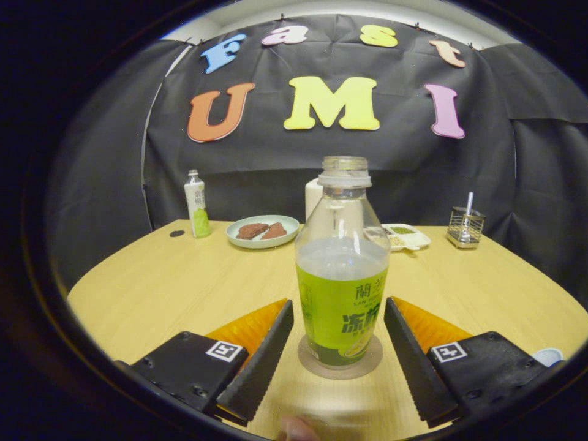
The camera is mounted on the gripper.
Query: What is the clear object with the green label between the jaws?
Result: It is a plastic drink bottle.
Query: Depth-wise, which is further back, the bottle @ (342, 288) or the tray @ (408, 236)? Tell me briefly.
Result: My answer is the tray.
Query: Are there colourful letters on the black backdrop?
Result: Yes, colourful letters are on the black backdrop.
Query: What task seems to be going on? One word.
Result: Grasping
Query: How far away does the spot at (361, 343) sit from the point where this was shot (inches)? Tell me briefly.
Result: That's 4.9 inches.
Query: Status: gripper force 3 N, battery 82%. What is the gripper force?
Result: 3 N
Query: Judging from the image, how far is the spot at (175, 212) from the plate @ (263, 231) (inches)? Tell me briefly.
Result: Just about 20.2 inches.
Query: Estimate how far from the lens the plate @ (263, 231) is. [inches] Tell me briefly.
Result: About 21.6 inches.
